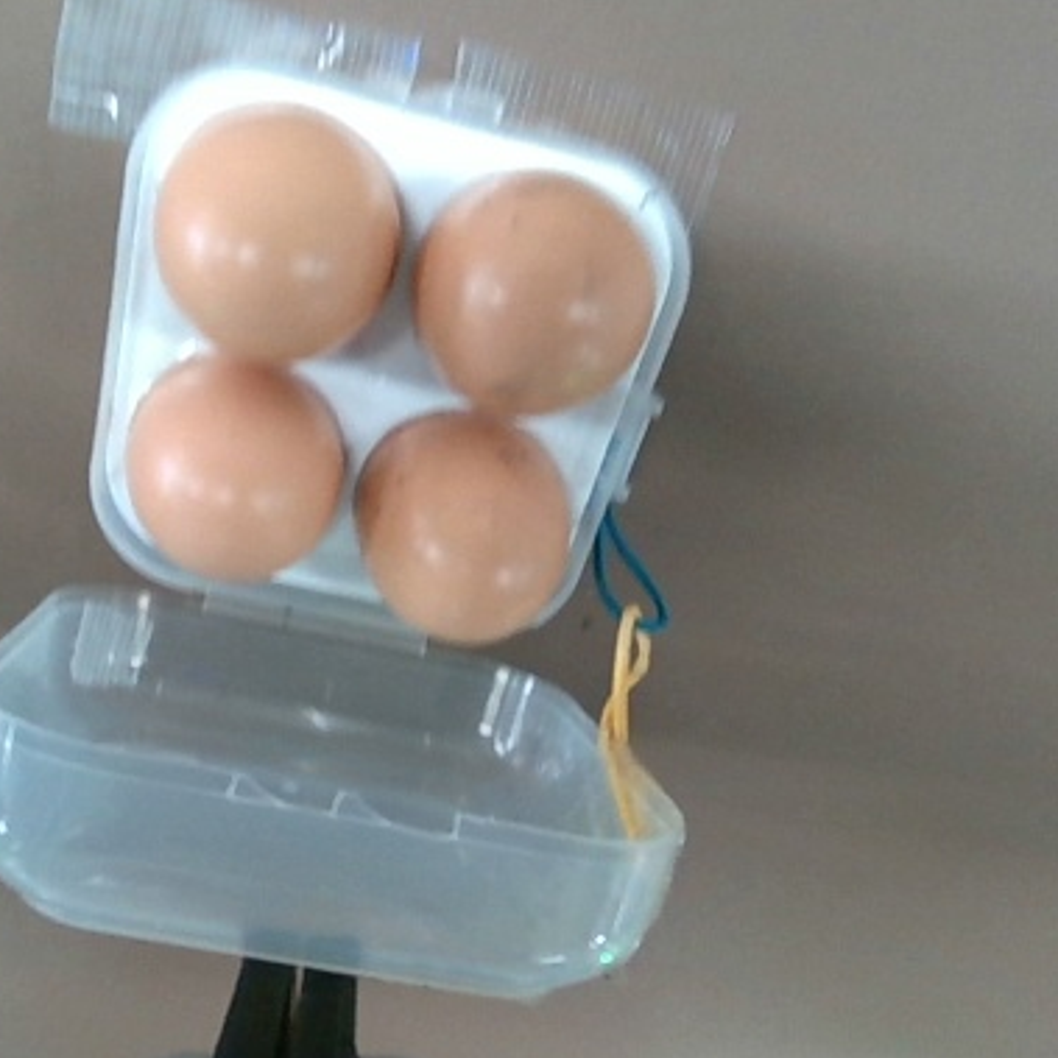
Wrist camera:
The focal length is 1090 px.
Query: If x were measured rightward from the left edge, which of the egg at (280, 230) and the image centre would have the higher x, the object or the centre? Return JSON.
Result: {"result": "the centre"}
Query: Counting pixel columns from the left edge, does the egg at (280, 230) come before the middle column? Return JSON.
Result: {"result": "yes"}
